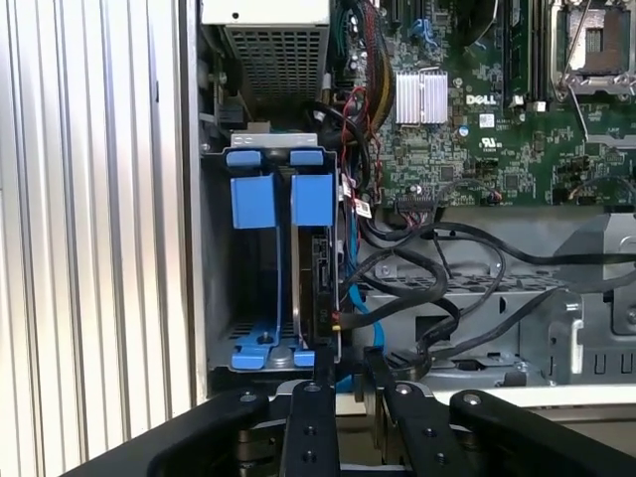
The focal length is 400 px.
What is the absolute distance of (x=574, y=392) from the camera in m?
0.200

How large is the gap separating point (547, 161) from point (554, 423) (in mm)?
320

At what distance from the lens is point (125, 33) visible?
343mm

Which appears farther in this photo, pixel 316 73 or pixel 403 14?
pixel 403 14

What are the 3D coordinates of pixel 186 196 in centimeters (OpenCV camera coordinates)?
(-6.3, -2.3, 19.0)

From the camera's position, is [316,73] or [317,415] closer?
[317,415]

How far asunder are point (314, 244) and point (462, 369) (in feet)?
0.448

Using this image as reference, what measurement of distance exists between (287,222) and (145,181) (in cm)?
19.1

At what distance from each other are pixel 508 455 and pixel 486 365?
0.177 m

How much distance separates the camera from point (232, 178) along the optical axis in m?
0.200

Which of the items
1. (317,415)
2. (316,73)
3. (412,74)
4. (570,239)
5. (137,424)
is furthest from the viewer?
(137,424)

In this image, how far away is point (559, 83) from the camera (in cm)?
34.2

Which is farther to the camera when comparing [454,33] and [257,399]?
[454,33]

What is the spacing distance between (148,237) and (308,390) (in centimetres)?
28.4

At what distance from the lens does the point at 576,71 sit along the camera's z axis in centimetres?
34.1

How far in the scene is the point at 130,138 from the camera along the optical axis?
13.63 inches

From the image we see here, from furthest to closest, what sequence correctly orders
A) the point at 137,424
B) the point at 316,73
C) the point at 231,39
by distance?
the point at 137,424 > the point at 316,73 > the point at 231,39

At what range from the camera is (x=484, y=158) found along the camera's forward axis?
1.129 feet

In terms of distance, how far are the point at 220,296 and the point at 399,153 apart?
19.3 centimetres

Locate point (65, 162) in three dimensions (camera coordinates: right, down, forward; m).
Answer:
(-0.222, -0.072, 0.343)

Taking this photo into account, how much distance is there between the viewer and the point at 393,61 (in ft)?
1.102

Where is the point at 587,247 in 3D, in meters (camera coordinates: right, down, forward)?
(0.197, 0.003, 0.283)

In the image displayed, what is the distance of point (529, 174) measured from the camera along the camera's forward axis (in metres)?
0.348
